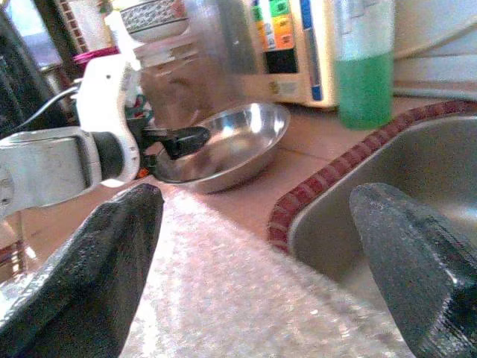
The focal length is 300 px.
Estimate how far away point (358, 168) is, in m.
0.309
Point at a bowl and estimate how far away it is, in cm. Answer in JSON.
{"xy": [247, 132], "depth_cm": 38.2}
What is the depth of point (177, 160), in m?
0.347
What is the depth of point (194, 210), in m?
0.255
